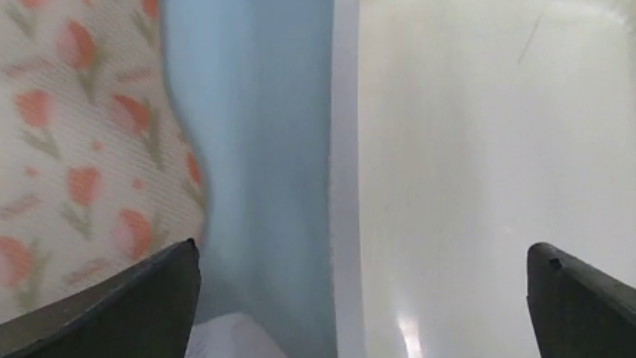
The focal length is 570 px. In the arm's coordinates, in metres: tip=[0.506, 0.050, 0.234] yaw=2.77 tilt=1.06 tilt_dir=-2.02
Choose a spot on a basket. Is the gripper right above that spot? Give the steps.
Basket: pixel (578, 42)
Where the gripper would land: (335, 266)
Gap right in the image: about 0.195 m
Gap up in the image: about 0.172 m
Image right, in the arm's axes = (cos(yaw), sin(yaw)) = (cos(2.77), sin(2.77)) = (-0.932, 0.363)
Image up, in the arm's axes = (-sin(yaw), cos(yaw)) = (-0.363, -0.932)
Move = gap right * image right + gap up * image up = 0.195 * (-0.932, 0.363) + 0.172 * (-0.363, -0.932) = (-0.244, -0.090) m
New position = tip + move = (0.506, 0.050) + (-0.244, -0.090) = (0.262, -0.040) m
Distance to move = sqrt((-0.244)^2 + (-0.090)^2) = 0.260 m
Lined up (within 0.02 m)? 0.260 >= 0.02, so no
